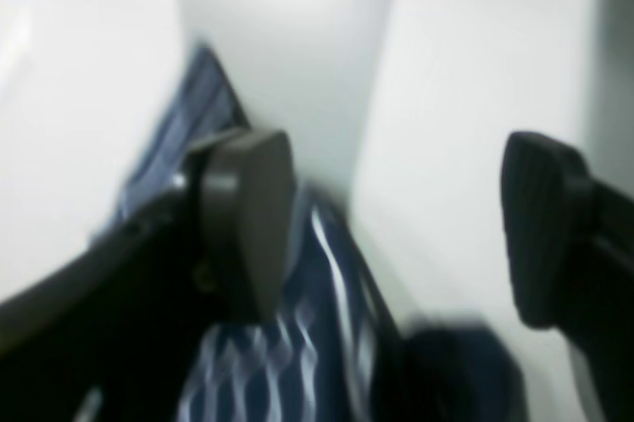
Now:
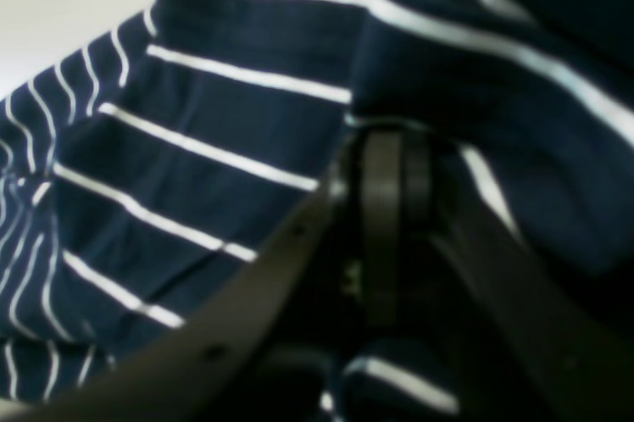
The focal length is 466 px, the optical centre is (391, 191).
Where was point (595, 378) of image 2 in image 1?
on the gripper
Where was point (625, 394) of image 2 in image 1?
on the gripper
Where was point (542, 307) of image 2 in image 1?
on the gripper
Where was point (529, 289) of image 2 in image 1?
on the gripper
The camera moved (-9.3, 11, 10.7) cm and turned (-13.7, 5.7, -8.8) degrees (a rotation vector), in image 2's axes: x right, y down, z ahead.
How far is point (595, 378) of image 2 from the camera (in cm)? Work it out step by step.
Match in image 1: it moves with the camera, so can't triangulate
Estimated depth ≈ 5.5 cm
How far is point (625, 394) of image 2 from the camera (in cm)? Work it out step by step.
Match in image 1: it moves with the camera, so can't triangulate
Estimated depth ≈ 5.3 cm
